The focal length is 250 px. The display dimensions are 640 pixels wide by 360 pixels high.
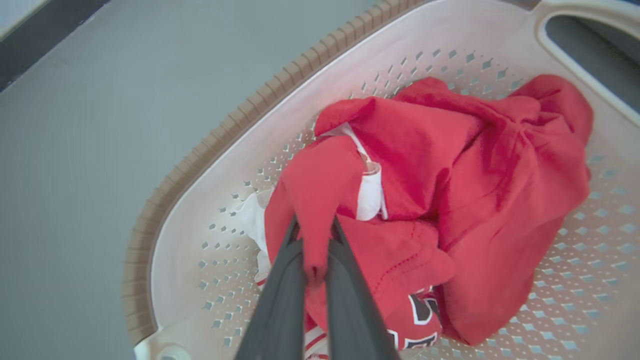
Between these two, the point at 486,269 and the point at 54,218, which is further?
the point at 54,218

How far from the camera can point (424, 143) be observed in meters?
0.134

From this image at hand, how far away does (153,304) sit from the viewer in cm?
11.9

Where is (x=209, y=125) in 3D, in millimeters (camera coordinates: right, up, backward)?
(-140, 82, -302)

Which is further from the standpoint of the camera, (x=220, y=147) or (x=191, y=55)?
(x=191, y=55)

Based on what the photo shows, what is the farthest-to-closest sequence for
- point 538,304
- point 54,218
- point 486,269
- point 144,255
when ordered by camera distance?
point 54,218, point 538,304, point 486,269, point 144,255

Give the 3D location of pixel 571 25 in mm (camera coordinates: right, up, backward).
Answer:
(148, 97, -130)

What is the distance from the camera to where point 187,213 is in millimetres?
138

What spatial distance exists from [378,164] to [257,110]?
0.252 feet

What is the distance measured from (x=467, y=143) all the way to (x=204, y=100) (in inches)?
11.99

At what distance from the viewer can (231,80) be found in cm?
31.3

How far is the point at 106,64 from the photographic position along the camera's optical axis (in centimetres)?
33.3

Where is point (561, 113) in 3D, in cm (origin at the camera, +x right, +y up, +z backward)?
(14.9, 4.8, -14.1)

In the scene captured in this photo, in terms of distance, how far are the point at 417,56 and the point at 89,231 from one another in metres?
0.405

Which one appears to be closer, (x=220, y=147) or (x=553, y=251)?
(x=220, y=147)

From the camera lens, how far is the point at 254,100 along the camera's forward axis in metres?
0.128

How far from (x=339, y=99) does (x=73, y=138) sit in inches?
14.90

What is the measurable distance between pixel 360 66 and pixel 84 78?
0.416m

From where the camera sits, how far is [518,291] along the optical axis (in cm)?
17.6

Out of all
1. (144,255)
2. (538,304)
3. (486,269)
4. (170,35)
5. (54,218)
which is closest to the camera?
(144,255)

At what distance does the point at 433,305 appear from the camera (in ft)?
0.568

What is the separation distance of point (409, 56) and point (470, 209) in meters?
0.121

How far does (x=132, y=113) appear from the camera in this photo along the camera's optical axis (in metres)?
0.314
